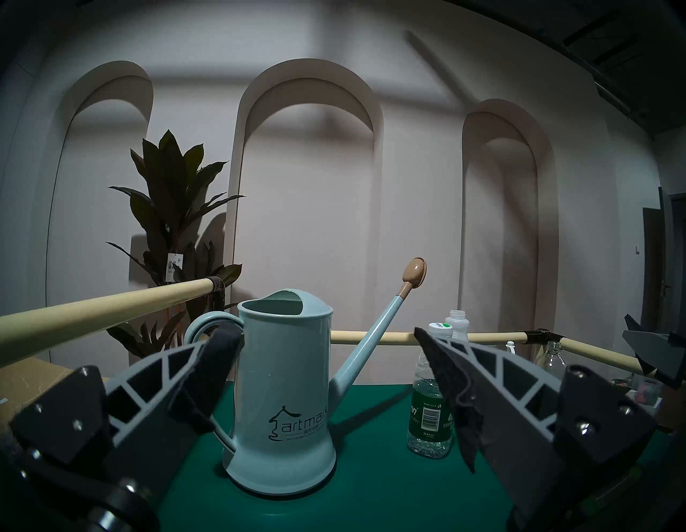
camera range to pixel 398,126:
1425 mm
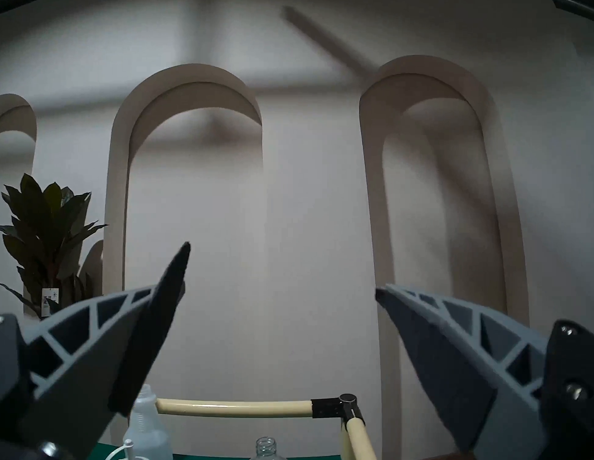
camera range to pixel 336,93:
1477 mm
